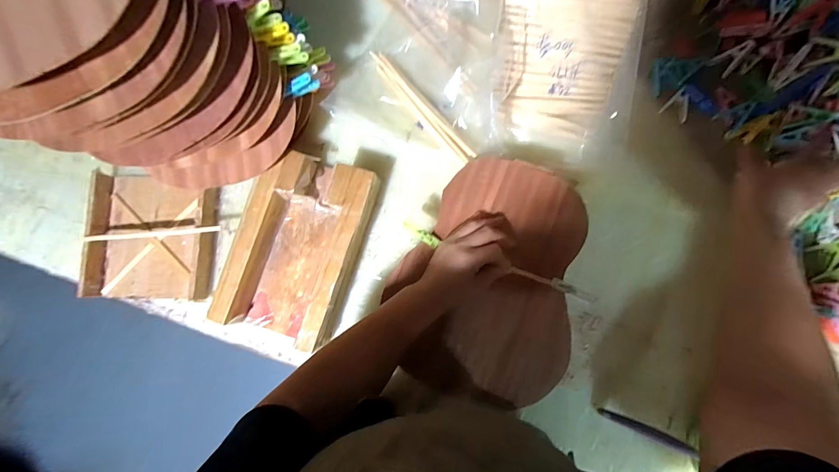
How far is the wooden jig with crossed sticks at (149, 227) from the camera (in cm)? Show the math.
Edges: (83, 234), (217, 234)
True span ~ 21.6 cm
Span in the image = 217 - 83 = 134 px
Focal length ~ 360 px
Distance = focal length * true span / span in the image = 360 * 21.6 / 134 = 58.0 cm
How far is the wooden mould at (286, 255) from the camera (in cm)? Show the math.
Edges: (362, 168), (297, 348)
True span ~ 28.8 cm
Span in the image = sqrt((362 - 297)**2 + (348 - 168)**2) = 191 px
Distance = focal length * true span / span in the image = 360 * 28.8 / 191 = 54.3 cm
